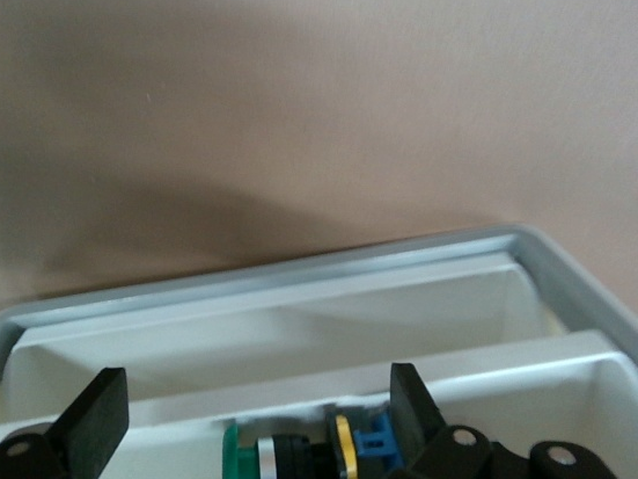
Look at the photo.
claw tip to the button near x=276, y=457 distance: 3.0 cm
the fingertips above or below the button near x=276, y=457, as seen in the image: Above
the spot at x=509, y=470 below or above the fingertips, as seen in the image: Below
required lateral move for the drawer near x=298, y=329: Right
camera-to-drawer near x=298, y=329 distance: 22.0 cm
